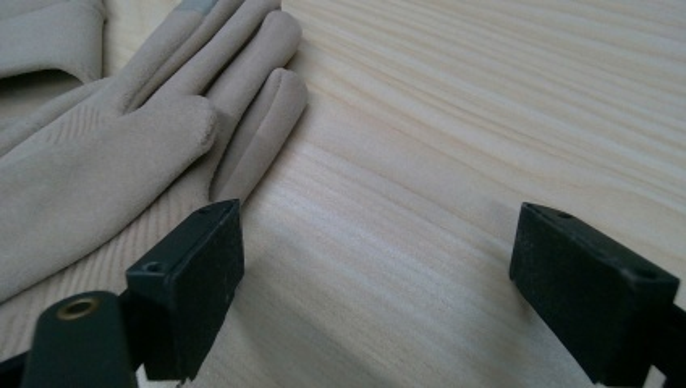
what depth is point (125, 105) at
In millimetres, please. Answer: 116 millimetres
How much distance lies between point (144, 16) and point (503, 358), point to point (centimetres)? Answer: 19.5 centimetres
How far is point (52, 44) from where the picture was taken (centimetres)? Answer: 14.2 centimetres
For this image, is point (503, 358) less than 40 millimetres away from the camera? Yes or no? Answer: No
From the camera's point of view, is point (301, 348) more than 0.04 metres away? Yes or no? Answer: Yes
